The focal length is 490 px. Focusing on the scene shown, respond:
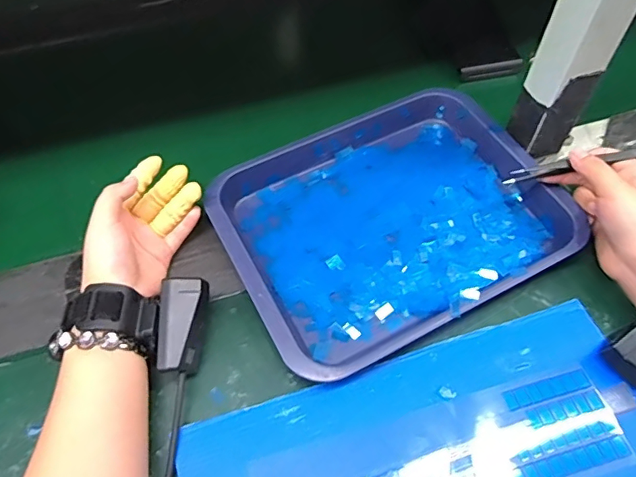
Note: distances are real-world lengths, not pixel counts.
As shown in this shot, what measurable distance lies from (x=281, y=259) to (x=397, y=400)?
15.1cm

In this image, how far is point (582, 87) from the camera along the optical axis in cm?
41.3

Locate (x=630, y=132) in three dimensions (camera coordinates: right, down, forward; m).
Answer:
(0.329, -0.112, 0.519)

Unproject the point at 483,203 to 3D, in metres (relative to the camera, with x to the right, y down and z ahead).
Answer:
(0.153, -0.033, 0.456)

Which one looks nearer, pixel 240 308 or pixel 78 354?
pixel 78 354

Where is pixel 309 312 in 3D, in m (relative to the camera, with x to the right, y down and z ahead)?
(-0.007, 0.060, 0.401)

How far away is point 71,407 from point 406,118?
38.5 cm

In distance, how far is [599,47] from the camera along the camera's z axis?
1.240ft

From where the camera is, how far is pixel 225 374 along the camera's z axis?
1.248 feet

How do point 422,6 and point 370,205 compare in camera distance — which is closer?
point 370,205

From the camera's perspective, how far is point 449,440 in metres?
0.349

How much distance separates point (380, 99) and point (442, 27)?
0.138 metres

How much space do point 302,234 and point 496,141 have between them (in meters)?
0.208

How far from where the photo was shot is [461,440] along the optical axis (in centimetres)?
34.8

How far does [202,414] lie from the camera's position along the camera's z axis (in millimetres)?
363

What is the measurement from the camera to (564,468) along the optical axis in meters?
0.335

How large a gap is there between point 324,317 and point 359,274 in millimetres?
50

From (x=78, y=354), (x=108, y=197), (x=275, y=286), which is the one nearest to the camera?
(x=78, y=354)

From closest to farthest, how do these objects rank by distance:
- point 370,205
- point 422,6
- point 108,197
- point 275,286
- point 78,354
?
point 78,354 < point 108,197 < point 275,286 < point 370,205 < point 422,6

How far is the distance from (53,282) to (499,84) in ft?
1.661

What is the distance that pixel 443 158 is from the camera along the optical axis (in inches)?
19.23

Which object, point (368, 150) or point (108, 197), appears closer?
point (108, 197)

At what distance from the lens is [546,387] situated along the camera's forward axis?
0.363 meters
